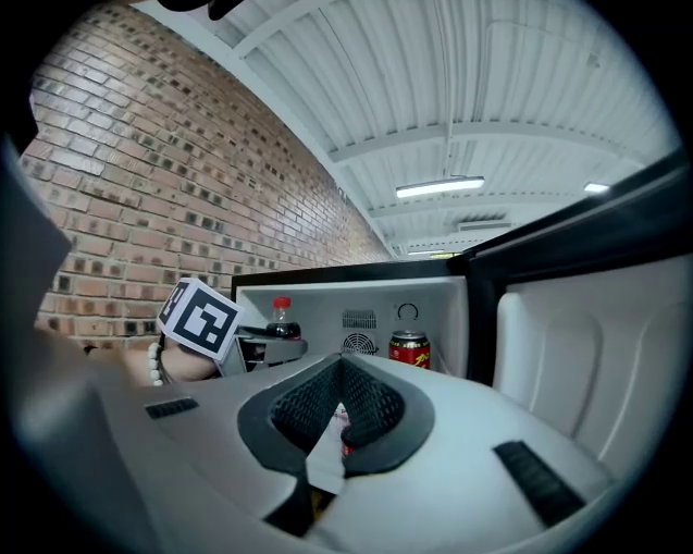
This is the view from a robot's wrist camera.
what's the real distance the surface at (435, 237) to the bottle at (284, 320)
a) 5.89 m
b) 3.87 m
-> b)
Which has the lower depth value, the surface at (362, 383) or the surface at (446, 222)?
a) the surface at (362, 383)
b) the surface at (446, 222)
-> a)
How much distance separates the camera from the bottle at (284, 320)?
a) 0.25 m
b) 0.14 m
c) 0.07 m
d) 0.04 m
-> a)
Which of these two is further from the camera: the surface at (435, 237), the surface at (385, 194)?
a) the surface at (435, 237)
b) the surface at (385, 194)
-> a)
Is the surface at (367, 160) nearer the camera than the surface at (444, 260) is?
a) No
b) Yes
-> a)
